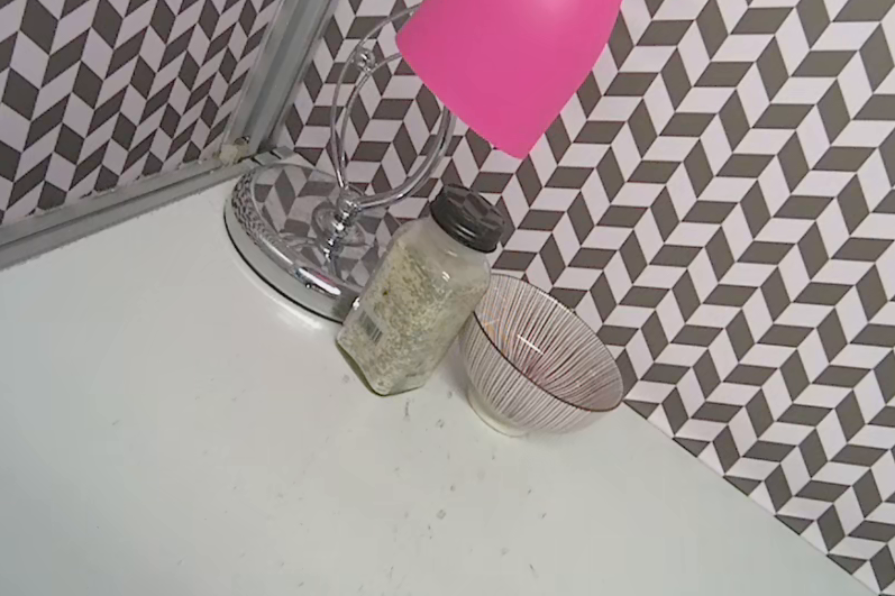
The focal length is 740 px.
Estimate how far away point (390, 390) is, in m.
0.443
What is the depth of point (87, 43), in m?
0.433
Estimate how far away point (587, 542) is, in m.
0.444
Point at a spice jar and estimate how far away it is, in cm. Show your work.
Pixel: (402, 324)
Edges: (367, 382), (482, 195)
Size in the image = sqrt((482 - 367)^2 + (382 - 195)^2) = 220 px
Actual size: about 12.1 cm
Distance = focal length * actual size / size in the image = 740 * 12.1 / 220 = 40.7 cm
